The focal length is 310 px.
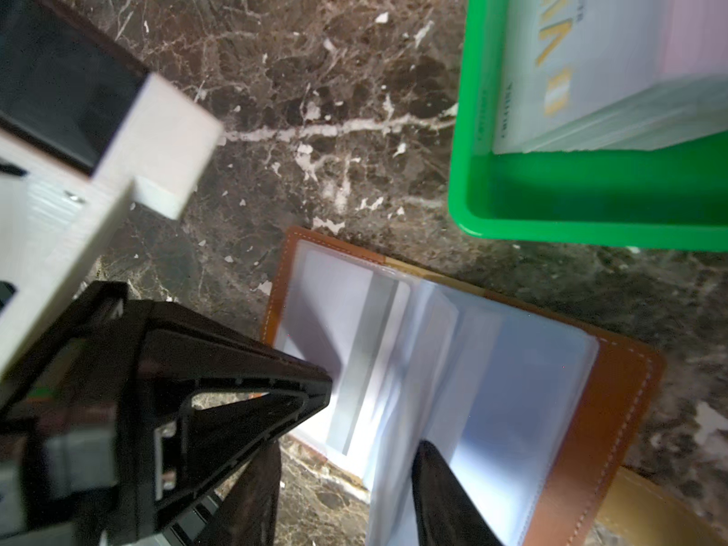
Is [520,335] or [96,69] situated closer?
[96,69]

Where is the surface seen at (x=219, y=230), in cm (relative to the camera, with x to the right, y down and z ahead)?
(-9.3, -2.5, 19.1)

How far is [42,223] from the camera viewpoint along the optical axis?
7.9 cm

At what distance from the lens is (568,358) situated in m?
0.116

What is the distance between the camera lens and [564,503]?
0.381 feet

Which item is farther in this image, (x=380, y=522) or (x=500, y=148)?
(x=380, y=522)

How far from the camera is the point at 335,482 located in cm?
15.7

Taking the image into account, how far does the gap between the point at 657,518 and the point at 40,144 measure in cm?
20.8

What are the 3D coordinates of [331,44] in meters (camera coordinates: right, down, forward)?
(-0.018, -0.110, 0.161)

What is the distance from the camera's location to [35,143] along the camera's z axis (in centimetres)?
6.7

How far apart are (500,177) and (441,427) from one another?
100 mm

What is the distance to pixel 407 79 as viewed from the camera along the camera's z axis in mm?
145

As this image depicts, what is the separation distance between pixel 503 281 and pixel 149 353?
0.429 feet

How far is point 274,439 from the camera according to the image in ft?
0.420

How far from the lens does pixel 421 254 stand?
0.142 meters

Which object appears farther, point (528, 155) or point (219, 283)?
point (219, 283)

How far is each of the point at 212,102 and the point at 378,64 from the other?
114 mm
